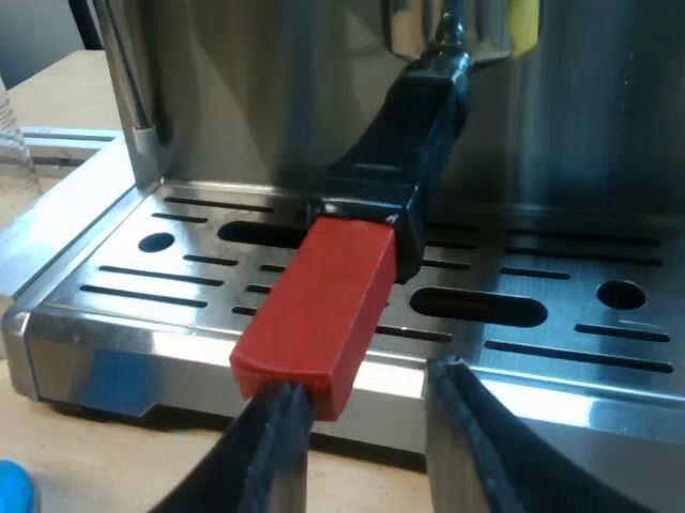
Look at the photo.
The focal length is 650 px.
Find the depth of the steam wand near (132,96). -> 34.9 cm
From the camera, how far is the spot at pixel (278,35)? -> 31.1 cm
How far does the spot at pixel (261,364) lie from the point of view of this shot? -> 12.0 cm
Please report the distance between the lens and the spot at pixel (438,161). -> 17.7 cm
